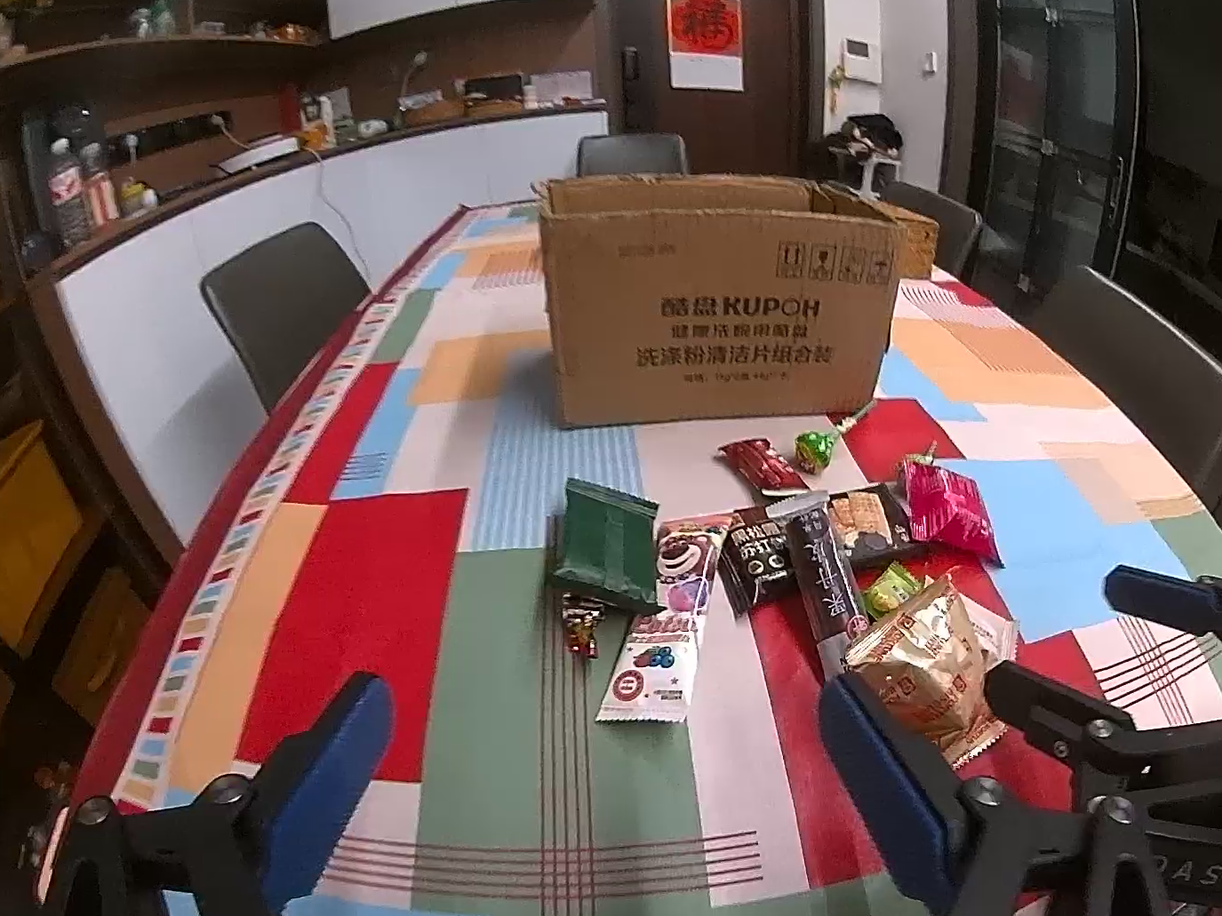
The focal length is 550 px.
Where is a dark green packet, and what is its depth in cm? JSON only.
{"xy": [608, 528], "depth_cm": 27.3}
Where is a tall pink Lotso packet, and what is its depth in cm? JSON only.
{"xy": [652, 681], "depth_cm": 21.6}
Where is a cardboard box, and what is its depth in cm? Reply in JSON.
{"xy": [726, 296], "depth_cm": 30.3}
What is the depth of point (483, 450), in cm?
36.2
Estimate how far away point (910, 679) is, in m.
0.18
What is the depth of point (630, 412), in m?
0.36
